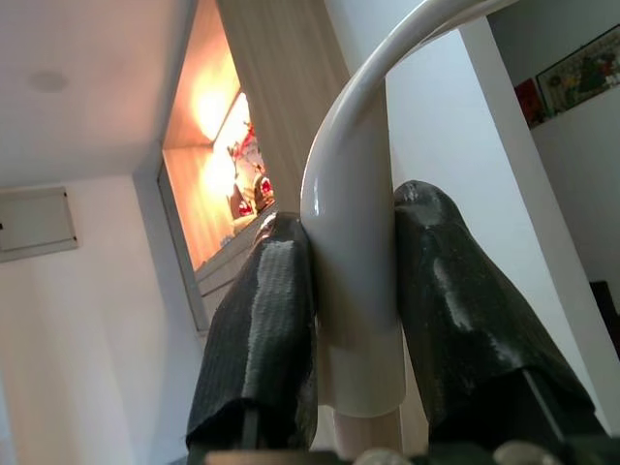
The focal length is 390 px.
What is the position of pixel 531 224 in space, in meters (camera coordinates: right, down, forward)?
(0.541, -0.003, 0.957)

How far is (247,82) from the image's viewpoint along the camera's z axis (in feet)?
3.80

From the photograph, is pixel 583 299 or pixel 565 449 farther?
pixel 583 299

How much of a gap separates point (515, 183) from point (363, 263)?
3.370 ft

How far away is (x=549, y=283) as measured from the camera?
94.5cm

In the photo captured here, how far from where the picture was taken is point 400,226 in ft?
0.27

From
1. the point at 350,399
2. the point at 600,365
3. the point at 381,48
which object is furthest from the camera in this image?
the point at 600,365

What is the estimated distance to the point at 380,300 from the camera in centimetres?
8.4

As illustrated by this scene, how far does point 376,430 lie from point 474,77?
1082 mm

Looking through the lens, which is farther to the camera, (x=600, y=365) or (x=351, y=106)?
(x=600, y=365)

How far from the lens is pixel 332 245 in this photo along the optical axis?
8.2 centimetres

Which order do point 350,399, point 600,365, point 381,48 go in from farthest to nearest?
point 600,365
point 350,399
point 381,48

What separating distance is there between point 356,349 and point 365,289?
1.5 cm

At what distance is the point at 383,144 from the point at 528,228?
103.1cm

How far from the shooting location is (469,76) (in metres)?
1.01

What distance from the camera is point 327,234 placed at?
81 mm

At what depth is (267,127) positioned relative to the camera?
1157 mm

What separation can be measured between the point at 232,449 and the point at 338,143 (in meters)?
0.07

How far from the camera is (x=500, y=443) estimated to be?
90mm

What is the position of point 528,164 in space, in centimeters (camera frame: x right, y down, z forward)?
(55.2, -15.5, 98.8)

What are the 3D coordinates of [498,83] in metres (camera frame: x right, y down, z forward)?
(0.487, -0.368, 1.014)
